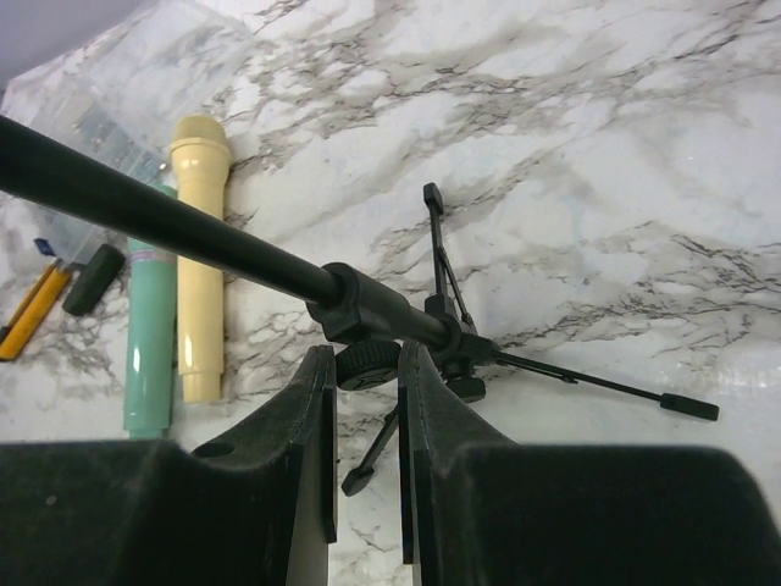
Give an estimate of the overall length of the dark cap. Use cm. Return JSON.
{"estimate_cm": 7.7}

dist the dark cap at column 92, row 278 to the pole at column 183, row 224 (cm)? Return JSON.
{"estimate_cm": 41.7}

